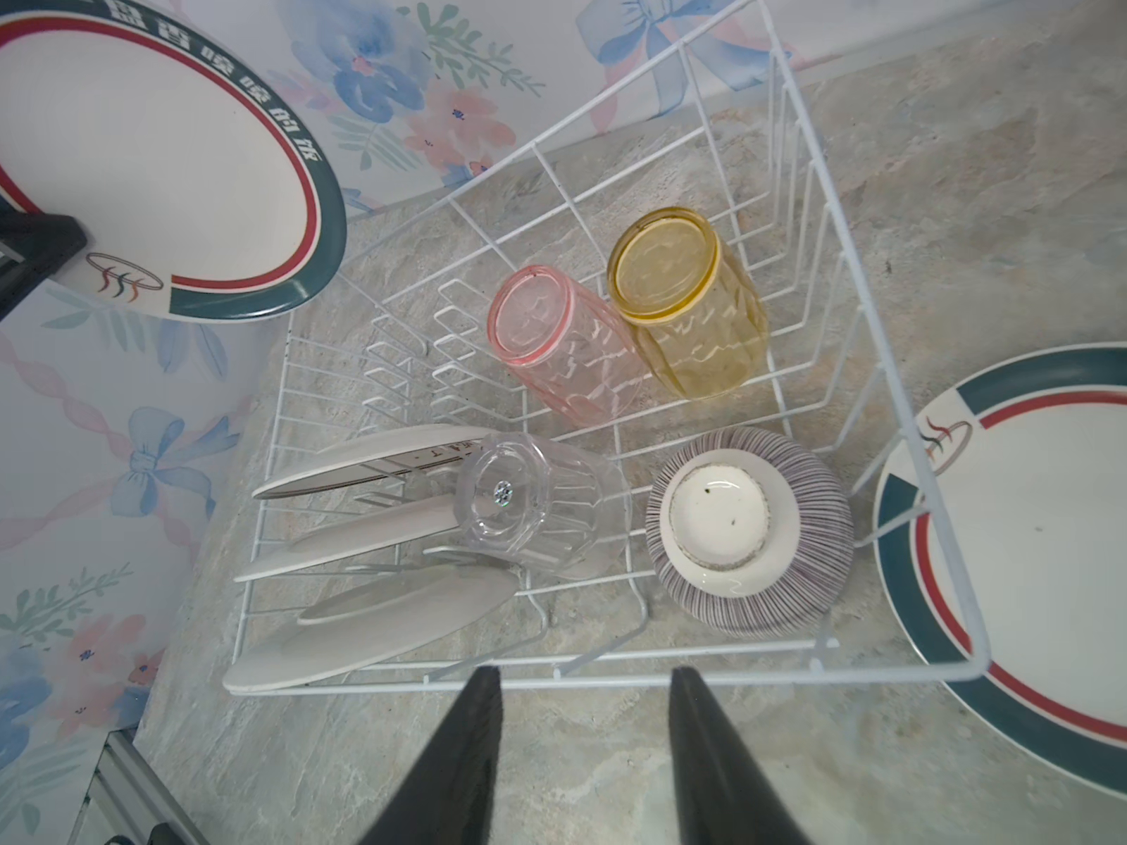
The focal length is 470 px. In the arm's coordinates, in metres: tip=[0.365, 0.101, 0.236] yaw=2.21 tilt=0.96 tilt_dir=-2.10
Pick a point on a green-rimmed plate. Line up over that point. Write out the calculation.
Green-rimmed plate: pixel (1115, 455)
Spot straight below the gripper: (767, 648)
Gap right in the image: about 0.168 m
Gap up in the image: about 0.079 m
Image right, in the arm's axes = (cos(yaw), sin(yaw)) = (cos(2.21), sin(2.21)) = (-0.597, 0.803)
Image up, in the arm's axes = (-sin(yaw), cos(yaw)) = (-0.803, -0.597)
Move = gap right * image right + gap up * image up = 0.168 * (-0.597, 0.803) + 0.079 * (-0.803, -0.597) = (-0.164, 0.088) m
Target = tip + move = (0.365, 0.101) + (-0.164, 0.088) = (0.201, 0.189) m
Distance to move = sqrt((-0.164)^2 + 0.088^2) = 0.186 m
Lined up already (within 0.02 m)? 0.186 >= 0.02, so no
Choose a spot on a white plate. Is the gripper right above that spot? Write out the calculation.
White plate: pixel (387, 617)
Spot straight below the gripper: (767, 648)
Gap right in the image: about -0.177 m
Gap up in the image: about 0.017 m
Image right, in the arm's axes = (cos(yaw), sin(yaw)) = (cos(2.21), sin(2.21)) = (-0.597, 0.803)
Image up, in the arm's axes = (-sin(yaw), cos(yaw)) = (-0.803, -0.597)
Move = gap right * image right + gap up * image up = -0.177 * (-0.597, 0.803) + 0.017 * (-0.803, -0.597) = (0.092, -0.152) m
Target = tip + move = (0.365, 0.101) + (0.092, -0.152) = (0.457, -0.051) m
Distance to move = sqrt(0.092^2 + (-0.152)^2) = 0.178 m
Lined up (within 0.02 m)? 0.178 >= 0.02, so no
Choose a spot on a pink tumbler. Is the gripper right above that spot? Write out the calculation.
Pink tumbler: pixel (561, 339)
Spot straight below the gripper: (767, 648)
Gap right in the image: about -0.074 m
Gap up in the image: about 0.158 m
Image right, in the arm's axes = (cos(yaw), sin(yaw)) = (cos(2.21), sin(2.21)) = (-0.597, 0.803)
Image up, in the arm's axes = (-sin(yaw), cos(yaw)) = (-0.803, -0.597)
Move = gap right * image right + gap up * image up = -0.074 * (-0.597, 0.803) + 0.158 * (-0.803, -0.597) = (-0.083, -0.154) m
Target = tip + move = (0.365, 0.101) + (-0.083, -0.154) = (0.282, -0.053) m
Distance to move = sqrt((-0.083)^2 + (-0.154)^2) = 0.175 m
Lined up (within 0.02 m)? 0.175 >= 0.02, so no
